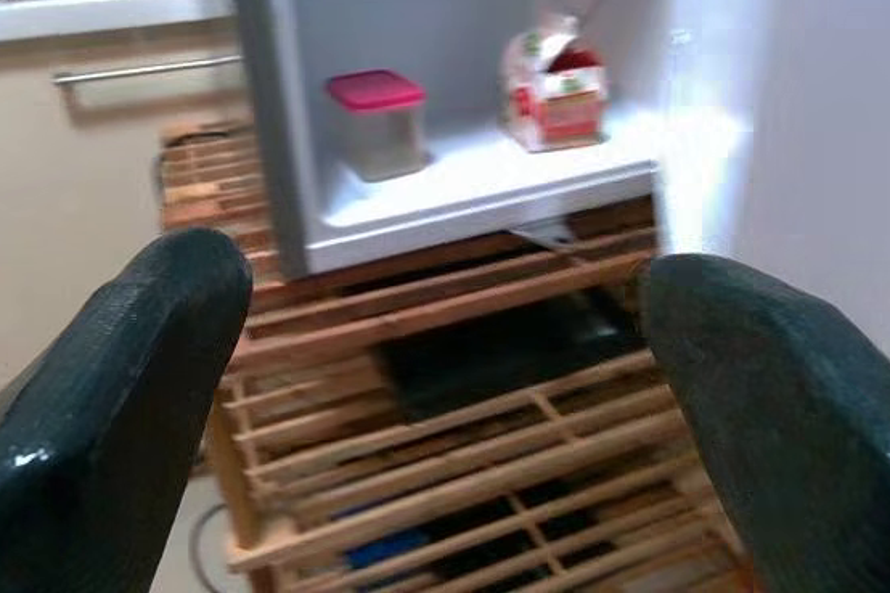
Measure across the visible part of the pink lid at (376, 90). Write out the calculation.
True size ≈ 7.1 cm
Edges: (330, 94), (421, 88)
Size in the image = √((421 - 330)² + (94 - 88)²) = 91 px
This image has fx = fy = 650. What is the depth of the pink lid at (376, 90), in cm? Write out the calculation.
Depth = focal length · true size / size in the image = 650 · 7.1 / 91 = 50.7 cm
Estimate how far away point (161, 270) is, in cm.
7.8
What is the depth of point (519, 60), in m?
0.520
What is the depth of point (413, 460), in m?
0.569
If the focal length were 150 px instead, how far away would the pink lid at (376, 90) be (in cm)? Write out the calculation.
Depth = focal length · true size / size in the image = 150 · 7.1 / 91 = 11.7 cm
